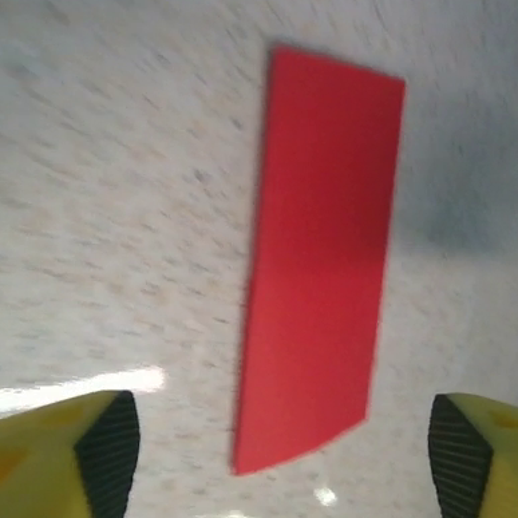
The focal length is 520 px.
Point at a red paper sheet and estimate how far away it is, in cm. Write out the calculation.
Pixel: (333, 111)
Endpoints: (301, 453), (338, 61)
Size in the image = √((338 - 301)² + (453 - 61)²) = 394 px
True size ≈ 20.1 cm
Depth = focal length · true size / size in the image = 520 · 20.1 / 394 = 26.5 cm
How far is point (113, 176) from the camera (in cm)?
17.8
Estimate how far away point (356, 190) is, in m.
0.27
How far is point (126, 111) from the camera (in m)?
0.18
